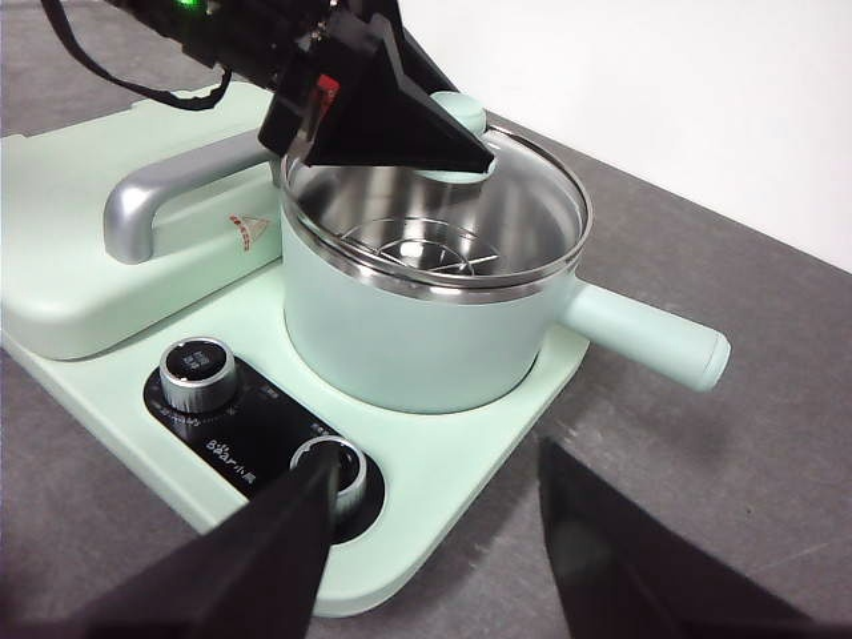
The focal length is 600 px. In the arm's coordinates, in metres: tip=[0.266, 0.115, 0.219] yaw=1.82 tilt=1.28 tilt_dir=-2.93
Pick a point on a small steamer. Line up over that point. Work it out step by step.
Small steamer: at (401, 334)
Spot straight below the gripper: below the picture
Offset right in the picture ~ -0.006 m
Offset up in the picture ~ 0.131 m
Picture right, in the arm's axes = (cos(yaw), sin(yaw)) = (cos(1.82), sin(1.82)) = (-0.247, 0.969)
Picture up, in the arm's axes = (-sin(yaw), cos(yaw)) = (-0.969, -0.247)
Move = offset right * picture right + offset up * picture up = -0.006 * (-0.247, 0.969) + 0.131 * (-0.969, -0.247) = (-0.125, -0.038) m
Goal = tip + move = (0.266, 0.115) + (-0.125, -0.038) = (0.141, 0.077) m
Length of the move = sqrt((-0.125)**2 + (-0.038)**2) = 0.131 m
Lined up before moving (within 0.02 m)? 0.131 >= 0.02, so no
